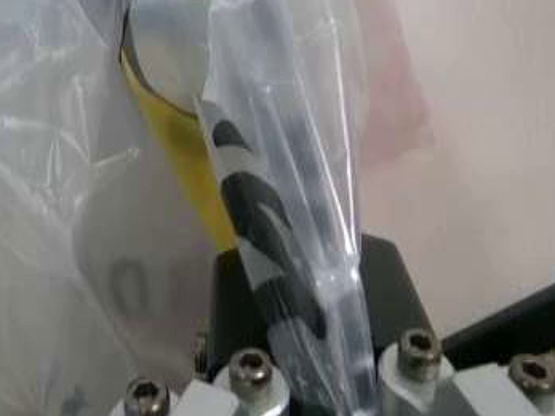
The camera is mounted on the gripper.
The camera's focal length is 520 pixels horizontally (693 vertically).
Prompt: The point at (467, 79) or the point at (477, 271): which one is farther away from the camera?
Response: the point at (477, 271)

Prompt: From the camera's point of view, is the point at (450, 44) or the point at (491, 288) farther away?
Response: the point at (491, 288)

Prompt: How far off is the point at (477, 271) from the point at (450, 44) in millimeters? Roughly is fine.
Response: around 153 millimeters

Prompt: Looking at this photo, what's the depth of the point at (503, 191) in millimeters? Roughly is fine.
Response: around 427 millimeters

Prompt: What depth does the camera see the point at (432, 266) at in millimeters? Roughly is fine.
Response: around 450 millimeters

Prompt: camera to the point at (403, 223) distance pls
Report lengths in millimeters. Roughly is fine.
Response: around 435 millimeters

